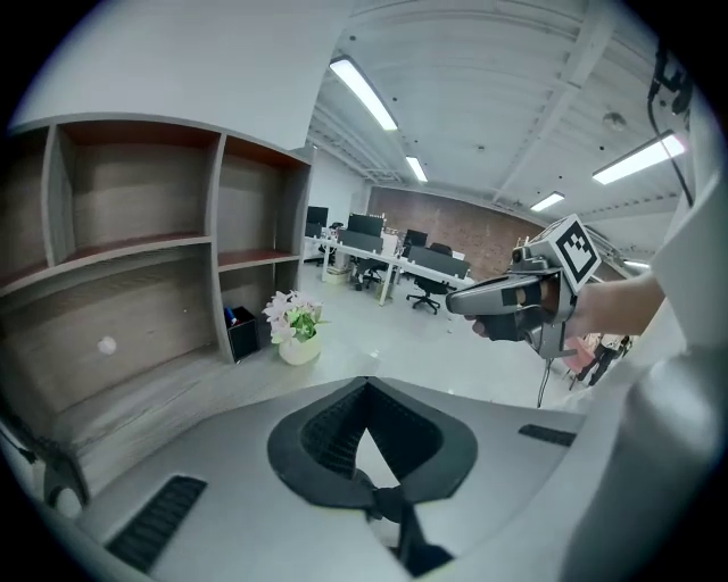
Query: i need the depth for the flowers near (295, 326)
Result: 42.2 centimetres
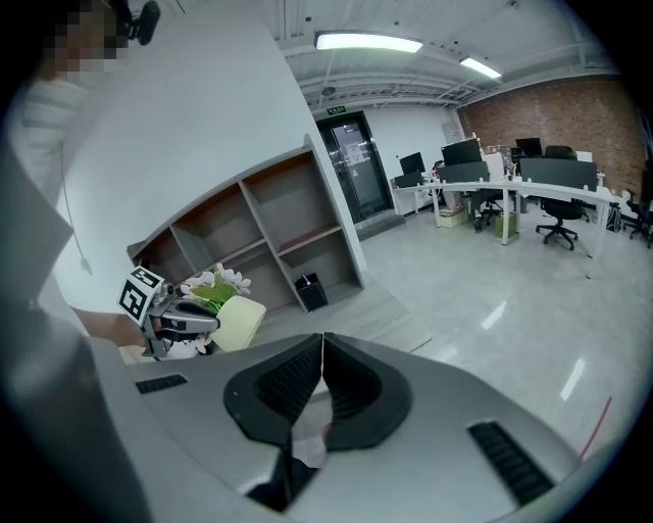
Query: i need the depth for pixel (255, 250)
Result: 59.4 centimetres
